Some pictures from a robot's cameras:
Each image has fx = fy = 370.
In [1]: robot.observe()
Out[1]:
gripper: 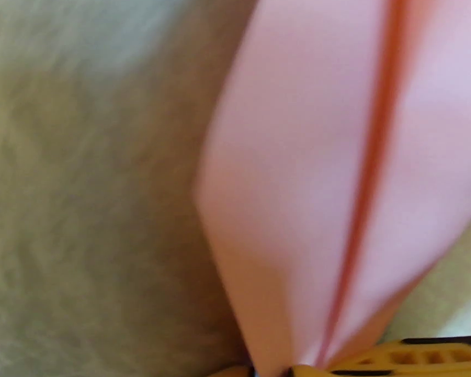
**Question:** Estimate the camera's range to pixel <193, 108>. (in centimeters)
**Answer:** 6.6 cm

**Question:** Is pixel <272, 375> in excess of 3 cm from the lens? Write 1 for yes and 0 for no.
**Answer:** 1

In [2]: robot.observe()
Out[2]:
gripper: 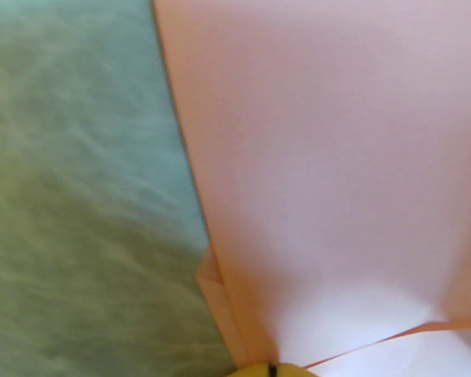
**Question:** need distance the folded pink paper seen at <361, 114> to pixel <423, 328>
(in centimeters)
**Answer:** 7.1 cm

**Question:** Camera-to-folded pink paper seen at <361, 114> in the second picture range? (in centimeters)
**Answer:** 7.7 cm

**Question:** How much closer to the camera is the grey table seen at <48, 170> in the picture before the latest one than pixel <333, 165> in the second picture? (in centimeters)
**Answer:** 2.3 cm

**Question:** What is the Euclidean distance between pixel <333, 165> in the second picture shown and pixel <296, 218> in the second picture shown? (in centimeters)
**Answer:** 1.4 cm

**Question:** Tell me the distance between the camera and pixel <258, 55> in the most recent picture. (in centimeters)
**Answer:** 6.7 cm

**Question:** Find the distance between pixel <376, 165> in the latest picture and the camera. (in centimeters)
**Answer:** 8.1 cm

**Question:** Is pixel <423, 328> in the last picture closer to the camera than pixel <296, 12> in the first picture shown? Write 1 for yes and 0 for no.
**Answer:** 0

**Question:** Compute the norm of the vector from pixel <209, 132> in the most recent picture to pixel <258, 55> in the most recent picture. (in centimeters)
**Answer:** 1.7 cm

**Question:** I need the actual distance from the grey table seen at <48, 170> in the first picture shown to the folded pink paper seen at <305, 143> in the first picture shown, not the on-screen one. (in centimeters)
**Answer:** 5.1 cm

